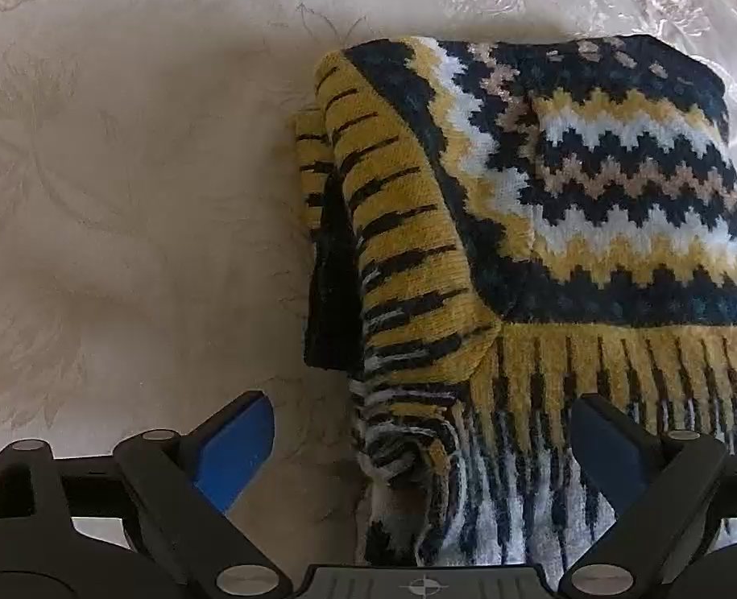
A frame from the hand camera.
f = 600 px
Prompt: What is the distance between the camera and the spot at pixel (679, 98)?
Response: Around 22.7 centimetres

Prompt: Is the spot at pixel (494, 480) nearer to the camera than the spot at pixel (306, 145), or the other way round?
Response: The spot at pixel (494, 480)

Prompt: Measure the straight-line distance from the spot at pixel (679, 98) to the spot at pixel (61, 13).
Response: Around 27.4 centimetres

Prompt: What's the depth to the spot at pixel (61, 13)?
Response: Around 21.0 centimetres

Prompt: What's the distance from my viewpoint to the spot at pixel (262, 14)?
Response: Around 23.5 centimetres

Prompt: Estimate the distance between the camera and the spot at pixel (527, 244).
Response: Around 18.5 centimetres

